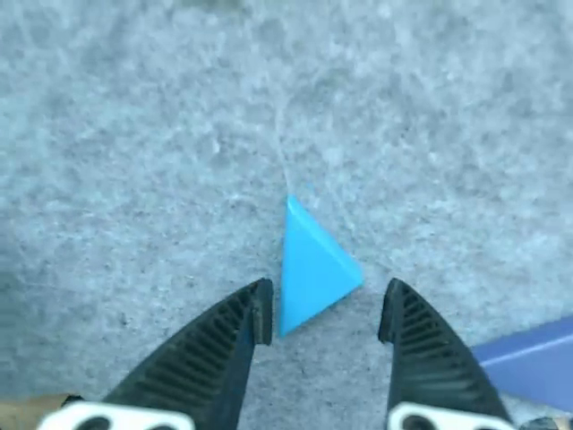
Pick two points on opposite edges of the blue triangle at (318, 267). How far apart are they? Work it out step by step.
Actual size ~ 2.4 cm
Edges: (282, 265), (360, 270)
Apparent size = sqrt((360 - 282)**2 + (270 - 265)**2) = 78 px
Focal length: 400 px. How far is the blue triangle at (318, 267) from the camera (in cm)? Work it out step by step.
Depth = focal length * actual size / apparent size = 400 * 2.4 / 78 = 12.3 cm
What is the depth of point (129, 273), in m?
0.133
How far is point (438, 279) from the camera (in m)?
0.128
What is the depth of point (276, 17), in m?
0.102
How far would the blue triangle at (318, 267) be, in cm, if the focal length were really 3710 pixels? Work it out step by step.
Depth = focal length * actual size / apparent size = 3710 * 2.4 / 78 = 114.2 cm
